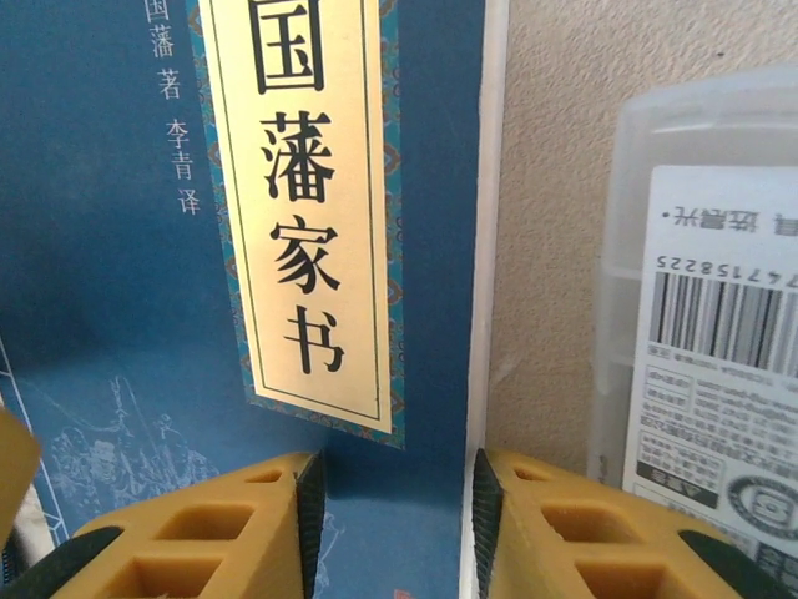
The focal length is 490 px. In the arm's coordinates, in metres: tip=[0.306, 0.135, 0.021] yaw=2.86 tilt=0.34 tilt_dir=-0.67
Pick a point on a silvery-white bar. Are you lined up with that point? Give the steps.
Silvery-white bar: at (479, 325)
Where the gripper would land: (406, 483)
Gap right in the picture: about 0.014 m
Gap up in the picture: about 0.035 m
Picture right, in the arm's axes = (cos(yaw), sin(yaw)) = (cos(2.86), sin(2.86)) = (-0.961, 0.278)
Picture up, in the arm's axes = (-sin(yaw), cos(yaw)) = (-0.278, -0.961)
Move = gap right * picture right + gap up * picture up = 0.014 * (-0.961, 0.278) + 0.035 * (-0.278, -0.961) = (-0.023, -0.030) m
Target = tip + move = (0.306, 0.135) + (-0.023, -0.030) = (0.283, 0.105) m
Length of the move = sqrt((-0.023)^2 + (-0.030)^2) = 0.038 m
Lined up (within 0.02 m)? 0.038 >= 0.02, so no
